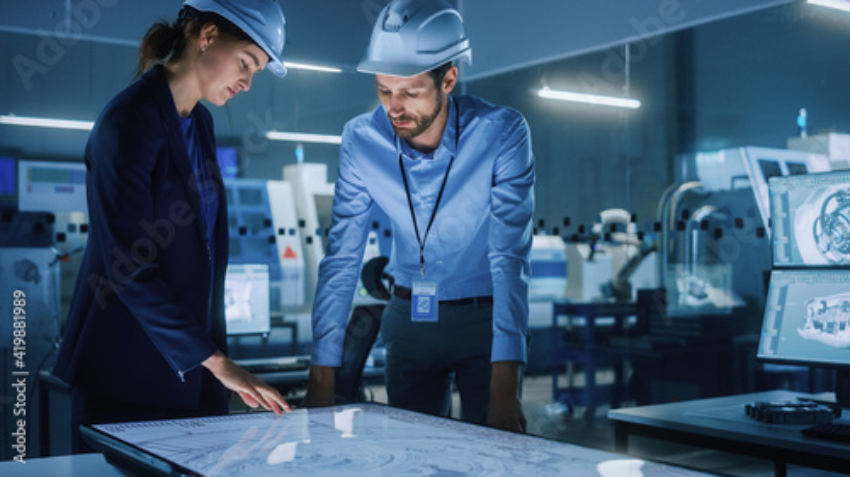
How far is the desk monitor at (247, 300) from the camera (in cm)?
420.3
